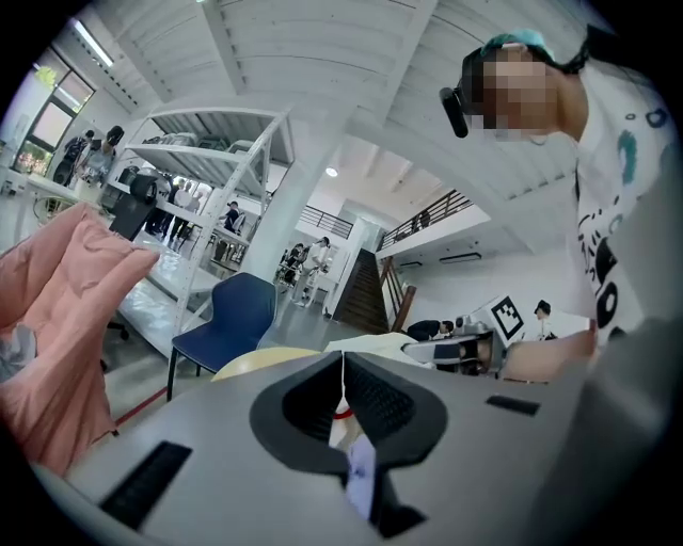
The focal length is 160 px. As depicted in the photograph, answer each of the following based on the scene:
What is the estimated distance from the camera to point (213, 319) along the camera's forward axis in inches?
34.78

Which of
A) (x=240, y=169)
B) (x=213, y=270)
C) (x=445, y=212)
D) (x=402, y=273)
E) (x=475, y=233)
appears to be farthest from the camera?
(x=402, y=273)

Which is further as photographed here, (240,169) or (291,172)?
(291,172)

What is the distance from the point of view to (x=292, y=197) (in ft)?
3.978

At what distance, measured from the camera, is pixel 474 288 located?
2926mm

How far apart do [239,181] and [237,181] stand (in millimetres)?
489

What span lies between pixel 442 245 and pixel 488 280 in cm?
140.2

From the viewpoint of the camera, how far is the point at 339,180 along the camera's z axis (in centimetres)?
712.2

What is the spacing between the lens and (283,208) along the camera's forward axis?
3.935 feet

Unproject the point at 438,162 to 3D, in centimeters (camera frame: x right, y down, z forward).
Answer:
(110.6, -123.8, 145.7)

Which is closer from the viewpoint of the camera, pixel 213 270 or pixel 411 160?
pixel 213 270

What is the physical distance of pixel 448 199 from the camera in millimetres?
3304

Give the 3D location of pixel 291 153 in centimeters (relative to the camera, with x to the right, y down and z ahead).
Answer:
(-44.0, -105.8, 121.3)

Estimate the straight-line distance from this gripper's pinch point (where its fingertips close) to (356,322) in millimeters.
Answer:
3618

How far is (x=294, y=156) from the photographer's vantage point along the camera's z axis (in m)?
1.274

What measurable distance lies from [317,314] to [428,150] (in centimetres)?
327.2

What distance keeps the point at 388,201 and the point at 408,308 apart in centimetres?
582.9

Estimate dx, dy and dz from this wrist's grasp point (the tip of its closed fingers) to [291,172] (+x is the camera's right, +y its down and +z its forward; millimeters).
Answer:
(-431, -905, 1111)

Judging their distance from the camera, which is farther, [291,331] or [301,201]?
[291,331]

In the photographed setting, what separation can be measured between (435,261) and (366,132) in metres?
4.154

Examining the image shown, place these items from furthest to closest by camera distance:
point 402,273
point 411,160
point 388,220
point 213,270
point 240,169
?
point 388,220 > point 402,273 > point 411,160 > point 213,270 > point 240,169

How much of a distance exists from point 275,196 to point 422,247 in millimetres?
3905

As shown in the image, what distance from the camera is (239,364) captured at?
1.058 feet

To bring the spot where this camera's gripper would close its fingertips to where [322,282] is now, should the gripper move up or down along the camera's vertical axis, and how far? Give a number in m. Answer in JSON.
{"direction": "down", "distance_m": 0.199}

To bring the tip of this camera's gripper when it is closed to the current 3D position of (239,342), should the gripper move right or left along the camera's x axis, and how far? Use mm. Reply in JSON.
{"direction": "left", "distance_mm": 640}

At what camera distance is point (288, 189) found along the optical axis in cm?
121.1

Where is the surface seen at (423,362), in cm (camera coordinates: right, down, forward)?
(11.7, 13.0, 19.5)
